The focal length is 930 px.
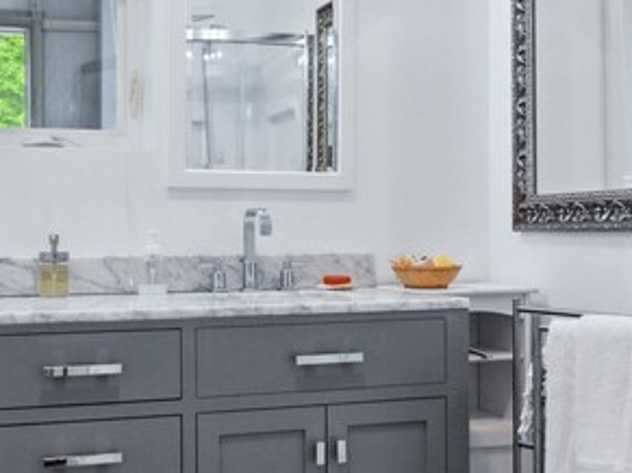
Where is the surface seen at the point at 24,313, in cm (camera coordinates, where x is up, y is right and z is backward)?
(-16, -59, -185)

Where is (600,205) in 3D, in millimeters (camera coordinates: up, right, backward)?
(78, 710, -2397)

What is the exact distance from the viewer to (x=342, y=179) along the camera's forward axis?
2.70m

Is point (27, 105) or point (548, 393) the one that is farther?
point (27, 105)

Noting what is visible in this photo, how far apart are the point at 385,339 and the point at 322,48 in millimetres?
956

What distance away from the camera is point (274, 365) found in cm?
206

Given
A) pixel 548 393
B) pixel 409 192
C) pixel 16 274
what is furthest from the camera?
pixel 409 192

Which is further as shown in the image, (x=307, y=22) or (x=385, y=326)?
(x=307, y=22)

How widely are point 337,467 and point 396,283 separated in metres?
0.80

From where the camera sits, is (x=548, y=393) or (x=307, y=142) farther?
(x=307, y=142)

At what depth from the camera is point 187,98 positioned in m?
2.54

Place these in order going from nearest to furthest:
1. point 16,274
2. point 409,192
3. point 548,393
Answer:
point 548,393
point 16,274
point 409,192

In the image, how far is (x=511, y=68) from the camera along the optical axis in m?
2.80

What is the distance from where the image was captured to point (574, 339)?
6.19ft

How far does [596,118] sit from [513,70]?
420 millimetres

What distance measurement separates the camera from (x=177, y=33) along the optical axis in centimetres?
252

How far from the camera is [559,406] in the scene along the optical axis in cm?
190

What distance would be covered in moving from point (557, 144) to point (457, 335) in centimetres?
68

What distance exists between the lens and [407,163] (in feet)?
9.19

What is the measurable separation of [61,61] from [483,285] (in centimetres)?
132

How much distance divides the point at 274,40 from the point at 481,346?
107 centimetres

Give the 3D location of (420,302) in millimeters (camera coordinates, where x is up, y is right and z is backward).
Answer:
(-155, 241, -2194)

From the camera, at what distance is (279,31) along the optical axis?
2.65 m
